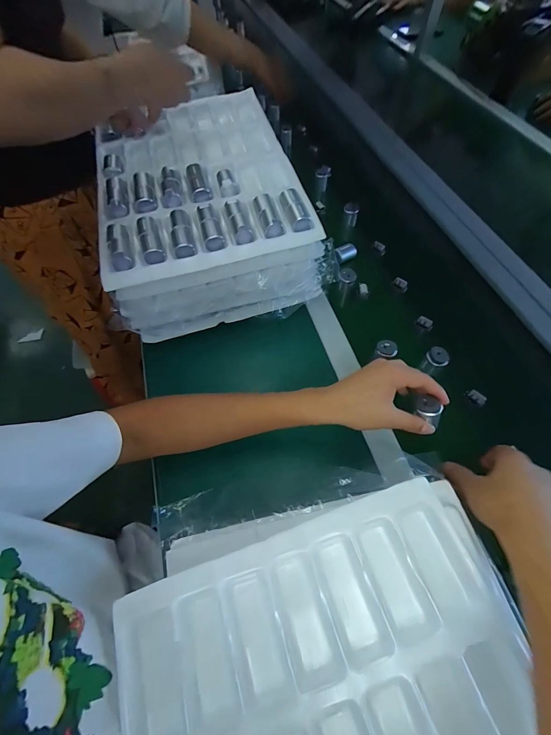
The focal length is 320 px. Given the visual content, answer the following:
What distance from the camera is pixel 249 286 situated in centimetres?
50.0

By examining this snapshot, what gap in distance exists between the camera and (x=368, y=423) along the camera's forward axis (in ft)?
1.212

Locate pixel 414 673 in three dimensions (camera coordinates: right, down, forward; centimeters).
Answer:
(11.1, 24.5, 25.5)

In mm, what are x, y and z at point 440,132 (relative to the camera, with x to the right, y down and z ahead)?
(618, -880, 1189)

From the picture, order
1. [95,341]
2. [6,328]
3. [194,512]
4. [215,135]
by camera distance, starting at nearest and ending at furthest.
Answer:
[194,512], [215,135], [95,341], [6,328]

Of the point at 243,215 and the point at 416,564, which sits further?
the point at 243,215

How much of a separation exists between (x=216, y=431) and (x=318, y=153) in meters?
0.823

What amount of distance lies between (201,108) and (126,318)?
19.65 inches

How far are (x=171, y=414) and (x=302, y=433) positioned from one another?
0.191 m

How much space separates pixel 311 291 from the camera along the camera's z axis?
1.762ft

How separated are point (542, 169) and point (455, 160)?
0.291 m

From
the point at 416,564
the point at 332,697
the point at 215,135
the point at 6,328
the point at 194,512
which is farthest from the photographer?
the point at 6,328

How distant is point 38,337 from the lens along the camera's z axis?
156.4 cm

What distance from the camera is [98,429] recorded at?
1.118 ft

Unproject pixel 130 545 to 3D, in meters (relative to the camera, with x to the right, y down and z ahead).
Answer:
(-0.217, 0.267, 0.477)

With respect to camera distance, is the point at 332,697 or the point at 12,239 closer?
the point at 332,697

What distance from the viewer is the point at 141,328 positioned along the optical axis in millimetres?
509

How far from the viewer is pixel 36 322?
1.607 metres

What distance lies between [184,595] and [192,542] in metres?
0.058

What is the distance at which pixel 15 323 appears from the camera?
62.00 inches

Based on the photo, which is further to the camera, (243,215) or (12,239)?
(12,239)

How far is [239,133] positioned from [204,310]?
40.3 centimetres

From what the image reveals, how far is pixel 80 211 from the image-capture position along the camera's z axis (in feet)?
1.744
